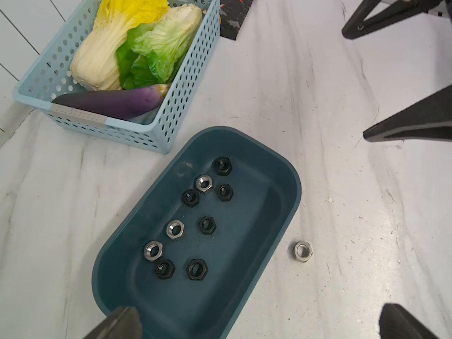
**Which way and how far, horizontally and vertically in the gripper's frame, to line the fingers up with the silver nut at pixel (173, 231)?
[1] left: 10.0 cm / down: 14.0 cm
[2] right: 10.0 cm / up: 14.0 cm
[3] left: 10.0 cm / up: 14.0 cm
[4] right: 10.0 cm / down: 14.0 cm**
1

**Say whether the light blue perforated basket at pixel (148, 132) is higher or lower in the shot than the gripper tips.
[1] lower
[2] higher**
2

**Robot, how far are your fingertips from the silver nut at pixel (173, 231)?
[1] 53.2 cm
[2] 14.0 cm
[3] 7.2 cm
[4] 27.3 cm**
4

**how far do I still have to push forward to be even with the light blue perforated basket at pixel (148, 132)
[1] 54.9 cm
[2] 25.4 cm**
2

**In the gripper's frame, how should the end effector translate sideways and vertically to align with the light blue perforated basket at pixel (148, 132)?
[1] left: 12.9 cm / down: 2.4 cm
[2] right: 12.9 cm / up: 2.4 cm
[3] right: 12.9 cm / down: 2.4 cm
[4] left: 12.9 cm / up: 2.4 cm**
1

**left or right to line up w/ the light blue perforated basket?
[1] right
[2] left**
2

